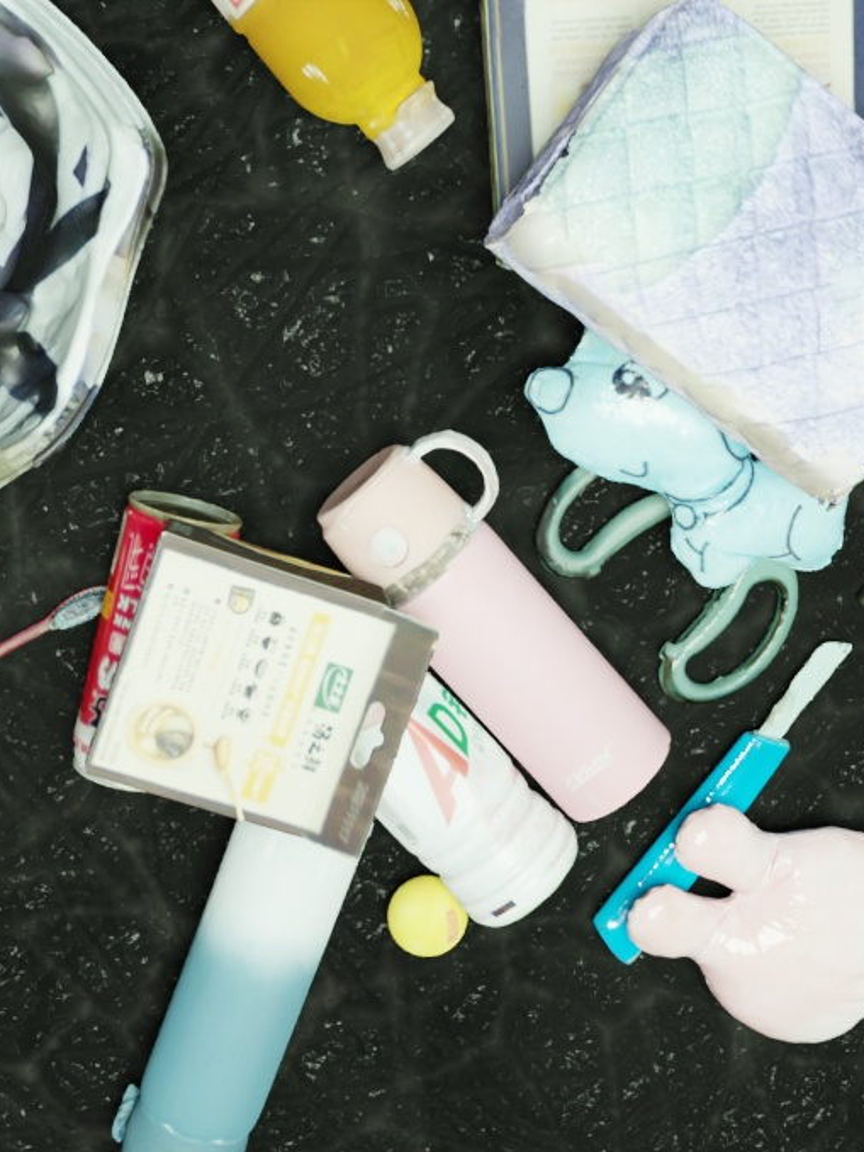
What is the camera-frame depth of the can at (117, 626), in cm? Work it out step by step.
Edge pixels: (189, 497), (94, 780)
Actual span across the view ≈ 14.0 cm
Span in pixels = √((189 - 94)² + (780 - 497)²) = 299 px
Focal length ≈ 1560 px
Distance = focal length × actual span / span in pixels = 1560 × 14.0 / 299 = 73.0 cm
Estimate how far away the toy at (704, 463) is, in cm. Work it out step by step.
Edge pixels: (530, 374), (824, 568)
Actual span across the view ≈ 16.5 cm
Span in pixels = √((824 - 530)² + (568 - 374)²) = 352 px
Distance = focal length × actual span / span in pixels = 1560 × 16.5 / 352 = 73.1 cm
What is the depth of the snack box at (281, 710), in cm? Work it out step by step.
Edge pixels: (124, 646), (401, 740)
Actual span across the view ≈ 12.8 cm
Span in pixels = √((401 - 124)² + (740 - 646)²) = 293 px
Distance = focal length × actual span / span in pixels = 1560 × 12.8 / 293 = 68.2 cm
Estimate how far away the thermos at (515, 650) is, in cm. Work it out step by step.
Edge pixels: (367, 460), (648, 786)
Actual span across the view ≈ 20.5 cm
Span in pixels = √((648 - 367)² + (786 - 460)²) = 430 px
Distance = focal length × actual span / span in pixels = 1560 × 20.5 / 430 = 74.4 cm
